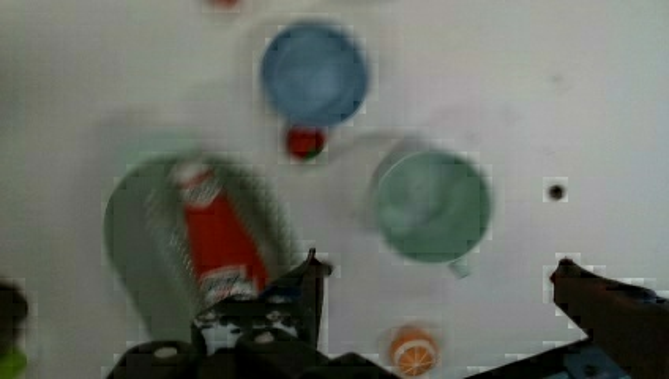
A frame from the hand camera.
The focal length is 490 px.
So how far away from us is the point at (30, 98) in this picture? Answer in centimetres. 53.6 centimeters.
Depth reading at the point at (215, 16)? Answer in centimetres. 52.7 centimeters.
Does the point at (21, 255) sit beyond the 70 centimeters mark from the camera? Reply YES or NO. NO.
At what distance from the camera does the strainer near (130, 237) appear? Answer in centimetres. 52.6 centimeters.
